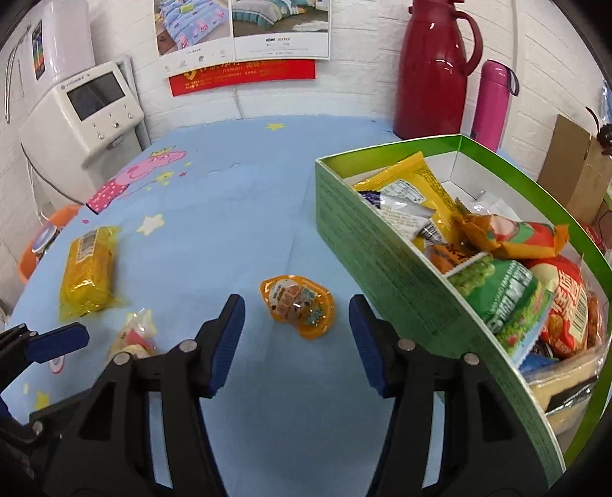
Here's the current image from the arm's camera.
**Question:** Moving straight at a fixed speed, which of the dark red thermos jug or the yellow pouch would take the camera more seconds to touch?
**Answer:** the dark red thermos jug

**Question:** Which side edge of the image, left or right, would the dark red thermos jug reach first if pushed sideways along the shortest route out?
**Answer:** right

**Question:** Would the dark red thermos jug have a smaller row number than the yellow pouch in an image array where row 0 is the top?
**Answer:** yes

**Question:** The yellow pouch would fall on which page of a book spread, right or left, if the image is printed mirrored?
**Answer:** left

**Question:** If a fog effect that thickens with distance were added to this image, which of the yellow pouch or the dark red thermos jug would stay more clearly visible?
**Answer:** the yellow pouch

